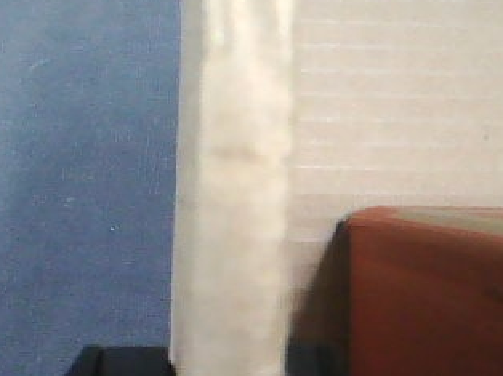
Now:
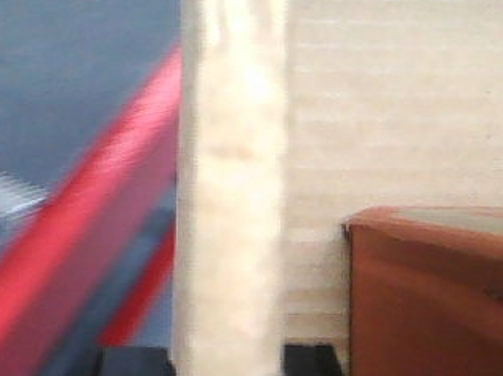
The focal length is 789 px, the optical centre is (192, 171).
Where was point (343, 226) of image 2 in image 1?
[341, 226]
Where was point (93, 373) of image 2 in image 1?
on the gripper
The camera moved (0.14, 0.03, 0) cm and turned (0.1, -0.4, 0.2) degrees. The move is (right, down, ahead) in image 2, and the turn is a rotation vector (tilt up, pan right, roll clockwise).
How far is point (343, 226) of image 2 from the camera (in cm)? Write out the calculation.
Match in image 1: (341, 226)
Lens distortion: small
With the camera's turn undone = (341, 226) rotated by (-0.1, 0.4, -0.2) degrees = (347, 227)
Disparity in x = 347 - 343 = 4 px, too small to triangulate
Estimated depth: about 25.9 cm
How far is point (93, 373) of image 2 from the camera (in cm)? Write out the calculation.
Match in image 1: it moves with the camera, so can't triangulate
Estimated depth: about 10.2 cm
